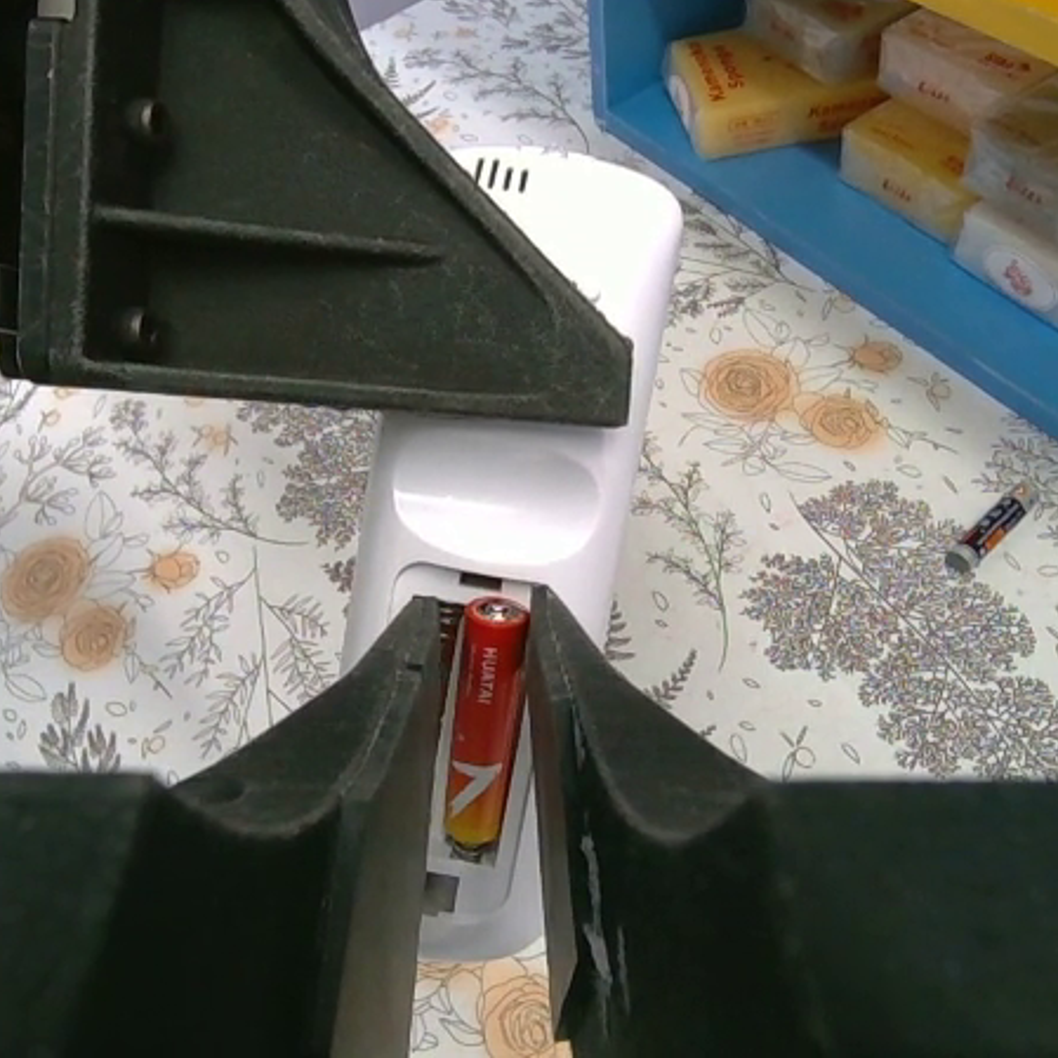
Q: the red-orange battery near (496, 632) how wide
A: 0.010 m
